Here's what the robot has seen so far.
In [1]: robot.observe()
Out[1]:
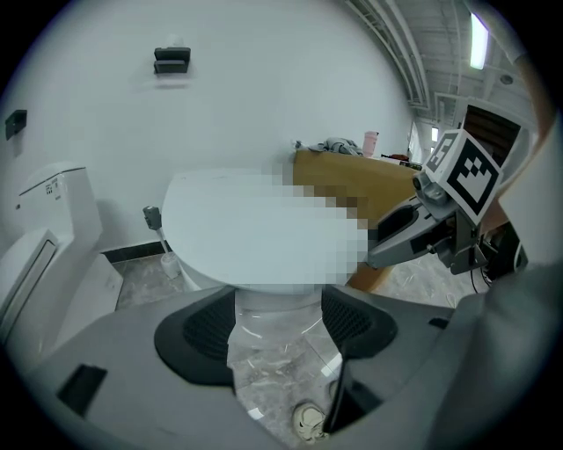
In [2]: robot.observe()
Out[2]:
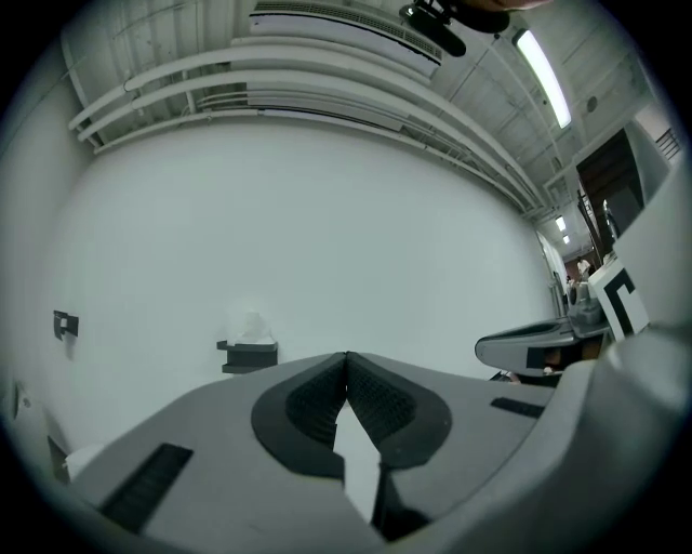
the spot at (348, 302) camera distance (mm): 619
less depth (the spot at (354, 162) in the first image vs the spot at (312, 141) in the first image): spot at (354, 162) in the first image
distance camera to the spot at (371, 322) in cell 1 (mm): 43
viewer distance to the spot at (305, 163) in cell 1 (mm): 819
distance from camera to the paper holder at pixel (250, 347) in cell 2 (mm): 397
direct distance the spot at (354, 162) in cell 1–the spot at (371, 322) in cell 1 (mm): 687
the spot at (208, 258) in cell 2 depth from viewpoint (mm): 518
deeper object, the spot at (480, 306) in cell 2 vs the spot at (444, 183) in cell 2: spot at (444, 183) in cell 2
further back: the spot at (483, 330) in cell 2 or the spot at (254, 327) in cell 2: spot at (483, 330) in cell 2
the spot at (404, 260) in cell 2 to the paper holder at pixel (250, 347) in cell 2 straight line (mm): 722
